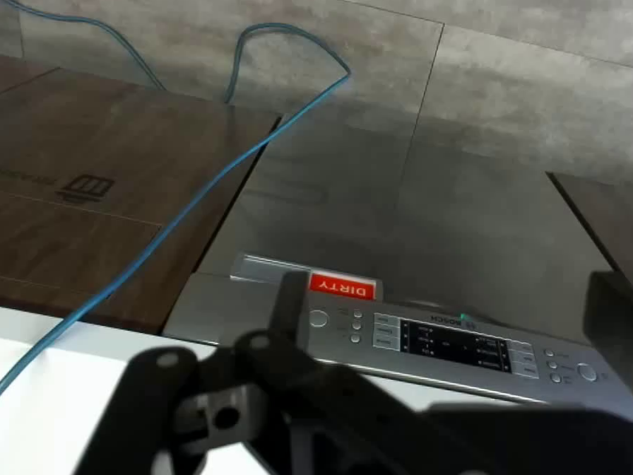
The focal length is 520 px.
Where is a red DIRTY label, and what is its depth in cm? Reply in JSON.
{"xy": [330, 285], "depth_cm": 59.7}
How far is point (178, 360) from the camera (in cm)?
10.8
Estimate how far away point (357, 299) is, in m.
0.573
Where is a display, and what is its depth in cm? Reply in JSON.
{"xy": [450, 345], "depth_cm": 53.4}
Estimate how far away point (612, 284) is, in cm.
14.5
